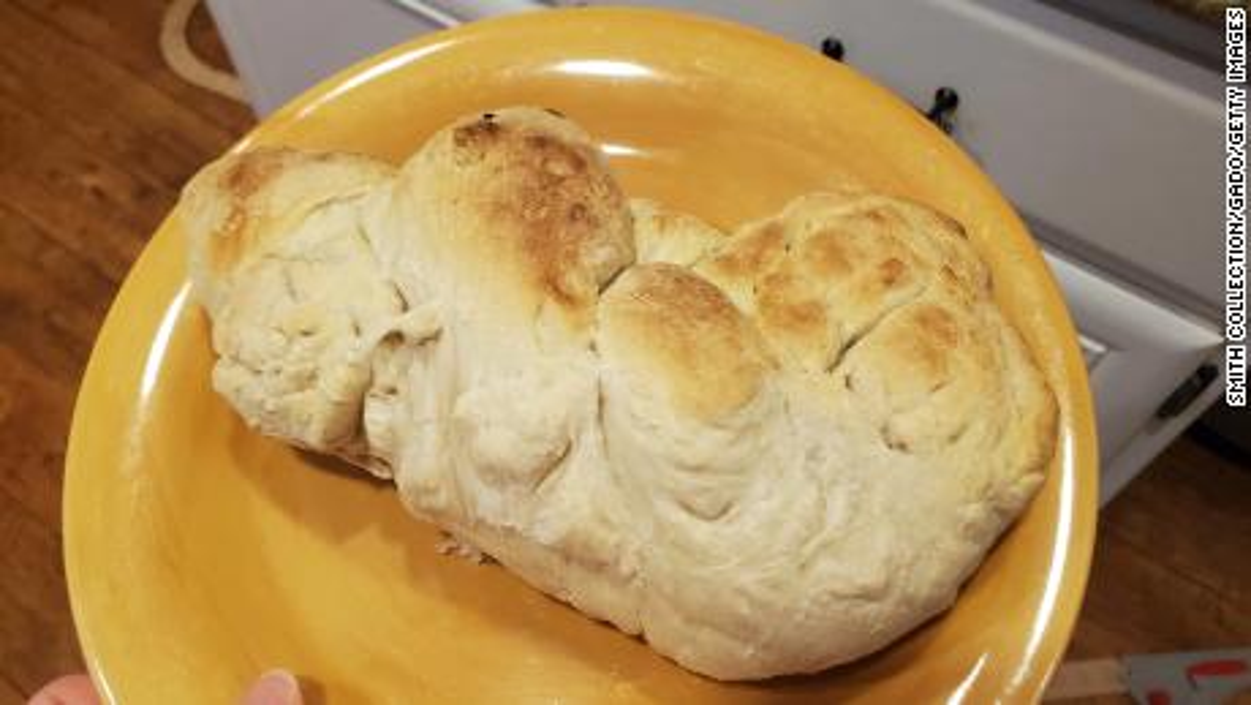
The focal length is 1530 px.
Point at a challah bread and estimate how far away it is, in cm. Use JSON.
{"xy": [637, 379], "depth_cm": 38.9}
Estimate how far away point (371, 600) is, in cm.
44.9
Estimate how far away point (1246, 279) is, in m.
0.48
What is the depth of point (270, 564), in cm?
45.2
